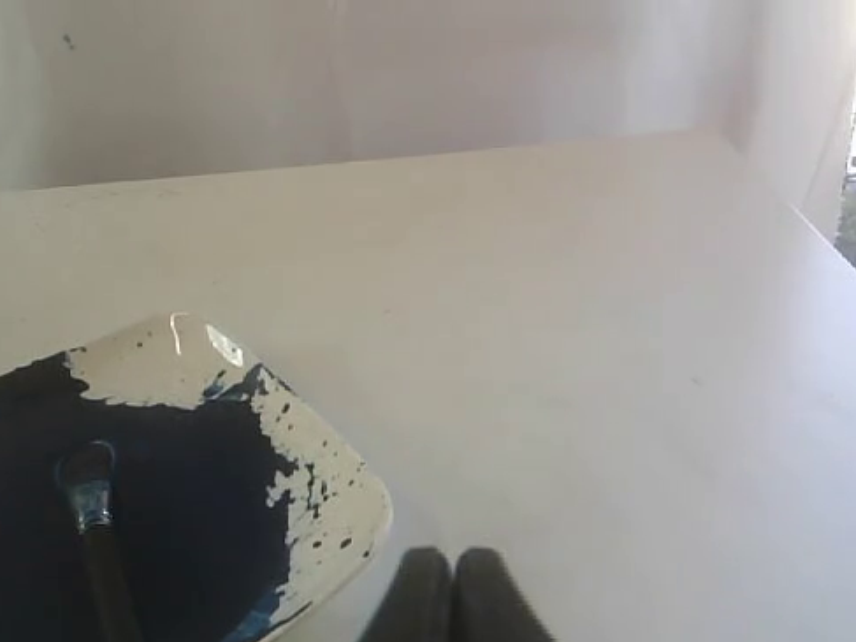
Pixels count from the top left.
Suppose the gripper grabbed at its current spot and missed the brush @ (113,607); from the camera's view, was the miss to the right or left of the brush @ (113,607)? Right.
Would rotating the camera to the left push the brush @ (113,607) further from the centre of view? No.
